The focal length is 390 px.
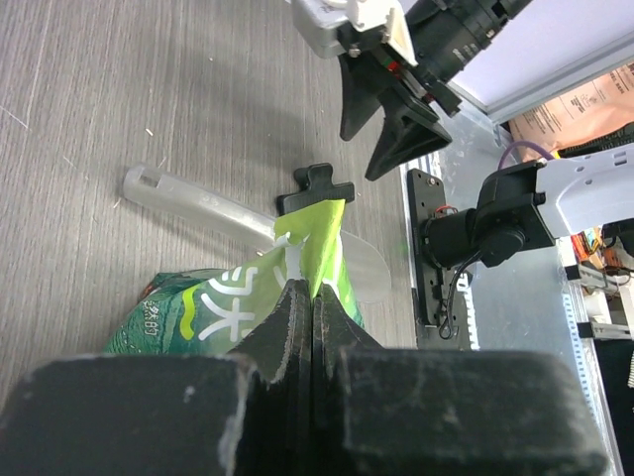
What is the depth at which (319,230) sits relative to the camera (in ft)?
0.484

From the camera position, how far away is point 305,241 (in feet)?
0.509

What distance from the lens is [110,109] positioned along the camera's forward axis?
27.9 centimetres

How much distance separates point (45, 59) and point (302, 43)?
26.3 centimetres

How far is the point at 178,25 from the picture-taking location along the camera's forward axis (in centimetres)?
33.5

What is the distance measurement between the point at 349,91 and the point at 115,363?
0.318m

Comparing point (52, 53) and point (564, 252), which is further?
point (564, 252)

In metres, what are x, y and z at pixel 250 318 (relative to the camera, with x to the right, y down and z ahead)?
(-0.029, 0.033, 0.165)

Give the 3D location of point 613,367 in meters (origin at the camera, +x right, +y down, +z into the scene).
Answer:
(0.651, 0.280, 0.847)

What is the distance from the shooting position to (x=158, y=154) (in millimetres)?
295

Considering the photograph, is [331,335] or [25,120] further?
[25,120]

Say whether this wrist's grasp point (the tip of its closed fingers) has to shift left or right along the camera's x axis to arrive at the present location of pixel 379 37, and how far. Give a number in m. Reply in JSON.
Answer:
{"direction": "right", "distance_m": 0.039}

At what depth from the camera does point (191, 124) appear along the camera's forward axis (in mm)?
319

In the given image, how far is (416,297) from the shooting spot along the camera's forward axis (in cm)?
45.5

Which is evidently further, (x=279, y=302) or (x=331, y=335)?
(x=279, y=302)

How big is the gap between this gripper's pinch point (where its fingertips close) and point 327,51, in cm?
14.0

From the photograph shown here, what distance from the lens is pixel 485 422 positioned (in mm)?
31

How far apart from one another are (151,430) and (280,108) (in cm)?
38.9

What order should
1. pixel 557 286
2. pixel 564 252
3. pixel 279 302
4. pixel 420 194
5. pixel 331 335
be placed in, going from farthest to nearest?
pixel 564 252 → pixel 557 286 → pixel 420 194 → pixel 279 302 → pixel 331 335

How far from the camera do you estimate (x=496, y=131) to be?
0.732 meters

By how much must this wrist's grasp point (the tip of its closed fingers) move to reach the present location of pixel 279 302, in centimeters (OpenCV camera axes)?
(-0.8, 0.0, -3.5)

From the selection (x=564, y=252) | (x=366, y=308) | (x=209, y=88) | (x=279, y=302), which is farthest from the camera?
(x=564, y=252)

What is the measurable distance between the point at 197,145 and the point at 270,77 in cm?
12.4

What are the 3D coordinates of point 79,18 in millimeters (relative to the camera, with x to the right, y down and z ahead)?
(-174, -162, 281)

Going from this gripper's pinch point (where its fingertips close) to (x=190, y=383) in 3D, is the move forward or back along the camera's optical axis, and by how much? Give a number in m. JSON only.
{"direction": "back", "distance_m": 0.117}

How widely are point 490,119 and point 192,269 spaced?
655 mm

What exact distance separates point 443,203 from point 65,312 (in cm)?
44.7
